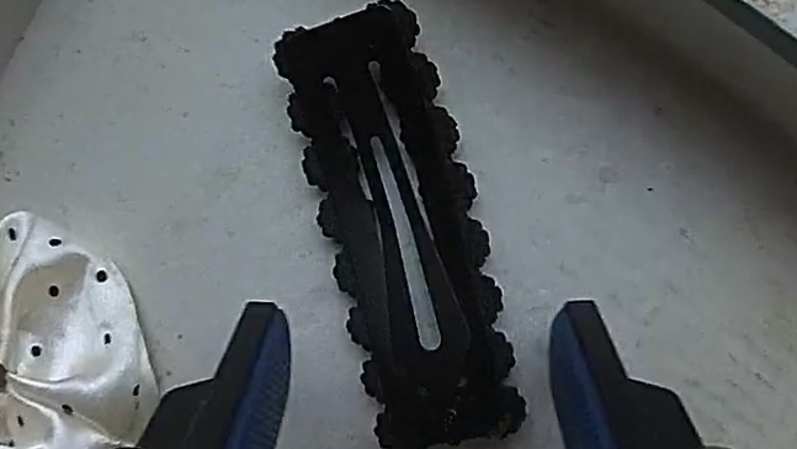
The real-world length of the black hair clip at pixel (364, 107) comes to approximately 3.1 inches.
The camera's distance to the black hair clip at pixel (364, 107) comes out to 5.3 inches.
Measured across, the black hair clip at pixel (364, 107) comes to 1.0 inches.
